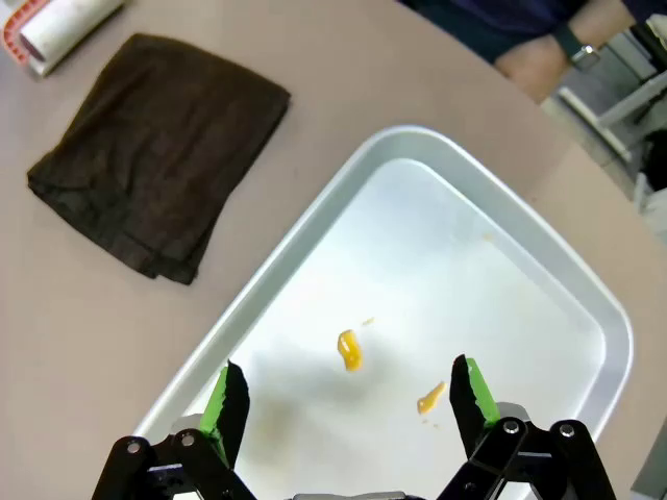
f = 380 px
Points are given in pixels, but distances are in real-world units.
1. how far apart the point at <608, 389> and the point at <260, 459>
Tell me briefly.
roughly 29.1 cm
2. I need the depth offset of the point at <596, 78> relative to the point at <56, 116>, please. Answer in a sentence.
It's 98.4 cm deeper.
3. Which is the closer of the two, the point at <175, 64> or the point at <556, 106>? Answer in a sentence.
The point at <175, 64> is nearer the lens.
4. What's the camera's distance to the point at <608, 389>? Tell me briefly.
About 25.6 cm.
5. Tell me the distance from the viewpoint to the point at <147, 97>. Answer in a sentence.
I'd say 25.3 cm.
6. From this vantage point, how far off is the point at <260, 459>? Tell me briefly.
Estimated at 22.6 cm.
